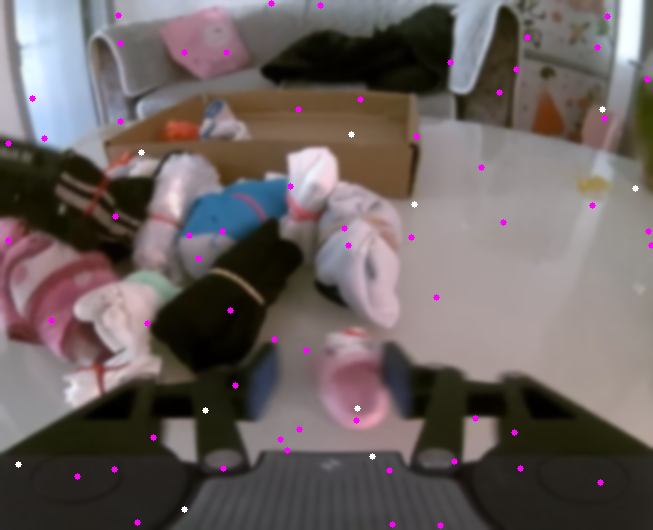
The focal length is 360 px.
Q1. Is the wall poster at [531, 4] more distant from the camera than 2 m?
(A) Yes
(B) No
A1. B

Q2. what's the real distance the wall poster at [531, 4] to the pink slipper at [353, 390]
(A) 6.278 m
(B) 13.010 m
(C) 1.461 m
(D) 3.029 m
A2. C

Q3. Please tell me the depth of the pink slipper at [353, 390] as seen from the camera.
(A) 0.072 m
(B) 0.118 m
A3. B

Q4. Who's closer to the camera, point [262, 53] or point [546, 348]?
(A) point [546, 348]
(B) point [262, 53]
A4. A

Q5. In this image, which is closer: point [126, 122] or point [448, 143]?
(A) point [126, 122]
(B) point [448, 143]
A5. B

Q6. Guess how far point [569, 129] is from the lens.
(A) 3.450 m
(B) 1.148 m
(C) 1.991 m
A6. B

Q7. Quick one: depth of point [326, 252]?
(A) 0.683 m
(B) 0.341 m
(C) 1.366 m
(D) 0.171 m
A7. D

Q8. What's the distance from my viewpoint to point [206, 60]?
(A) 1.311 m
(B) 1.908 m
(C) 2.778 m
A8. A

